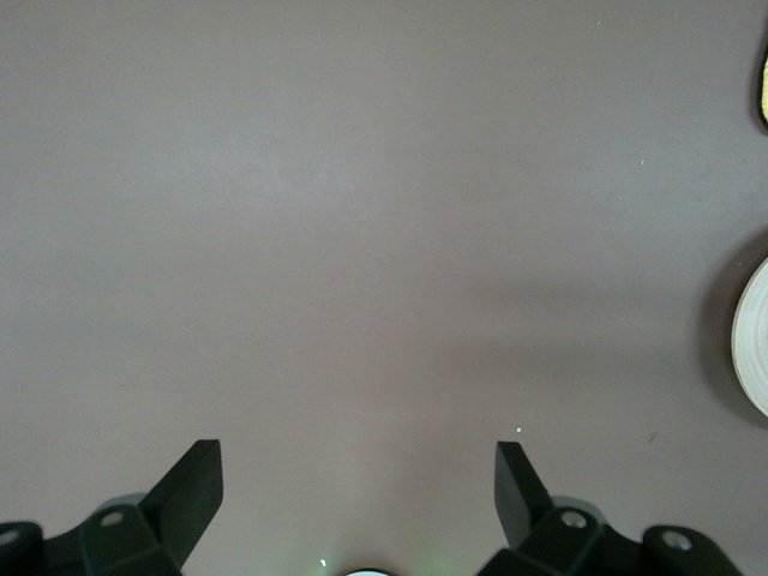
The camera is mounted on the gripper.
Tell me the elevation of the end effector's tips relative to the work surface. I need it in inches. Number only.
18.8
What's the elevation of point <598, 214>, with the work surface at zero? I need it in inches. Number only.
0.0
